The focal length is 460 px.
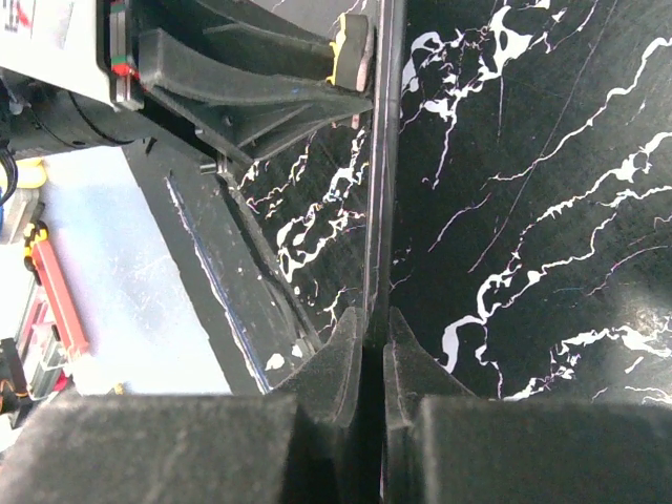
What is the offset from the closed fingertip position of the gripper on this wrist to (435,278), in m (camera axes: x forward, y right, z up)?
(0.133, 0.050, 0.004)

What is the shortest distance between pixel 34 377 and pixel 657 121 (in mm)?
1077

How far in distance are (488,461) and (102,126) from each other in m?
0.256

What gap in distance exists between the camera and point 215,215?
448mm

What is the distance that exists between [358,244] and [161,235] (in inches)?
11.63

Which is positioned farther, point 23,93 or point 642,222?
point 23,93

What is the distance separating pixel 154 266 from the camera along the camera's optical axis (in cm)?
55.0

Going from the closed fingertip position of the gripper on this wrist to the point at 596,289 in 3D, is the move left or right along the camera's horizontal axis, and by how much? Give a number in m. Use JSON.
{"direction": "right", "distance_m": 0.117}

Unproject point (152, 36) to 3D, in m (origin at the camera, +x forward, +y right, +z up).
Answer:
(0.188, -0.072, 0.086)

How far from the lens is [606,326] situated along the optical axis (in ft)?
0.697

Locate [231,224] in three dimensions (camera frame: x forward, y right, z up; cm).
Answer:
(43.1, -9.5, 2.5)

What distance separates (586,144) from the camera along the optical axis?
0.210 metres

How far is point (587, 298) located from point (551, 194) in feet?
0.183

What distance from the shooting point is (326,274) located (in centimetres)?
35.0

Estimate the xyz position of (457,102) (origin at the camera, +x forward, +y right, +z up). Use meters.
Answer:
(0.256, 0.070, 0.086)

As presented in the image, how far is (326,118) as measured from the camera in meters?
0.263

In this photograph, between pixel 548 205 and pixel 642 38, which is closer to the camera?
pixel 642 38

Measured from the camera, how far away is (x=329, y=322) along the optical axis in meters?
0.354

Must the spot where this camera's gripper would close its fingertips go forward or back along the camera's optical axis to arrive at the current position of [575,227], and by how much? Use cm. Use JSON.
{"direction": "forward", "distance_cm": 6.9}

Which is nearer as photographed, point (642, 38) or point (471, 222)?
point (642, 38)

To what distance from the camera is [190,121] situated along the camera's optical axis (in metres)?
0.243

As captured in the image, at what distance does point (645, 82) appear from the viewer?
7.47 inches

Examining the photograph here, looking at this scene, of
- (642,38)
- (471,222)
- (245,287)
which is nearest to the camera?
(642,38)

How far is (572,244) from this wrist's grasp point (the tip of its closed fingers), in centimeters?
13.2

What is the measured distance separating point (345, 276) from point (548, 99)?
0.179 metres

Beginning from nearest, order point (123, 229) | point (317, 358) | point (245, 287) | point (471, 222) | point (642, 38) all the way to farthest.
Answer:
point (317, 358)
point (642, 38)
point (471, 222)
point (245, 287)
point (123, 229)

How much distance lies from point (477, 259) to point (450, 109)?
89 millimetres
